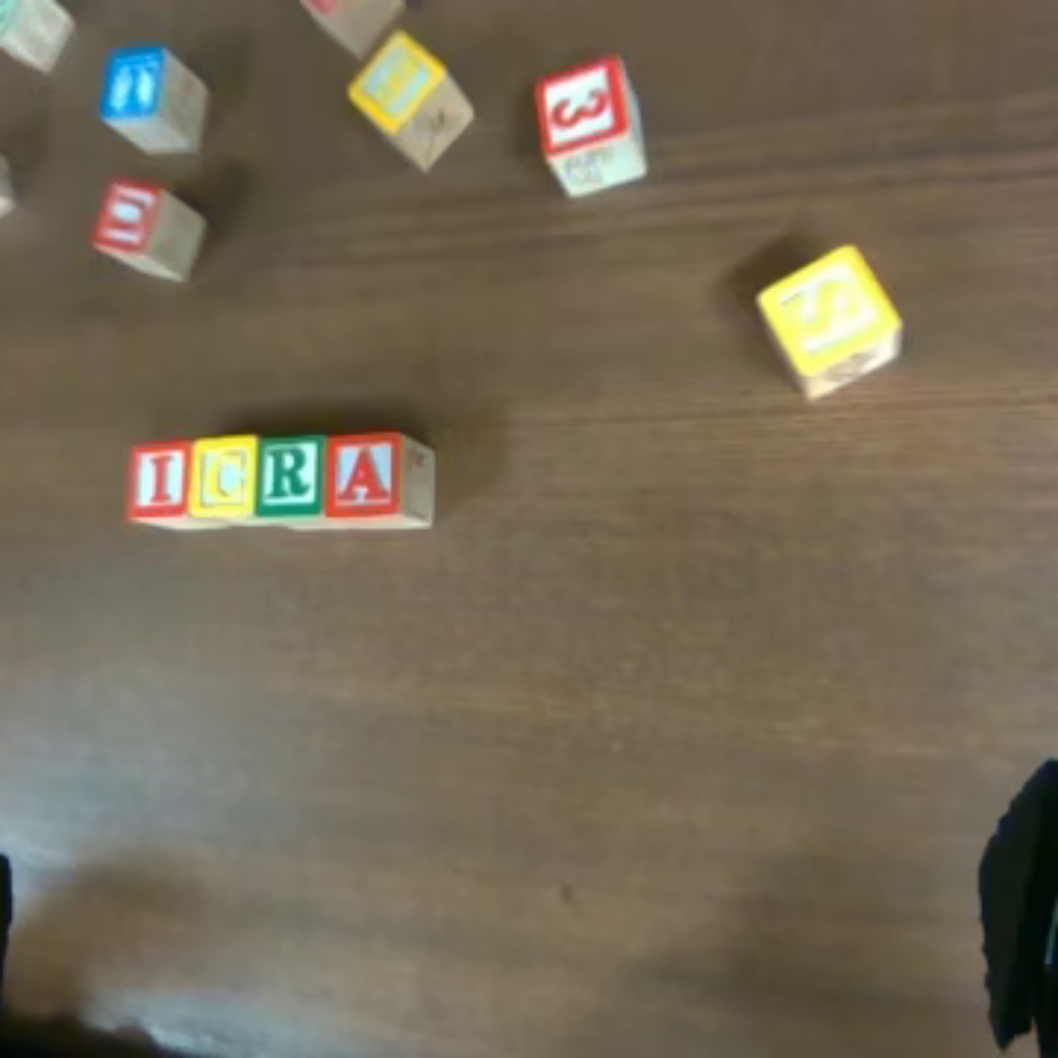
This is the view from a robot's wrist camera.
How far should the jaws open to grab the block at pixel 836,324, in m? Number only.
0.034

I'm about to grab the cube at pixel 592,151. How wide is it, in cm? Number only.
3.4

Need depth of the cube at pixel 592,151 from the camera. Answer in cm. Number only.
32.8

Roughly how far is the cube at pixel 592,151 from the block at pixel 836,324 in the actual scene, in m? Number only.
0.105

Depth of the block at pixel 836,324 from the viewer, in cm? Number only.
28.4

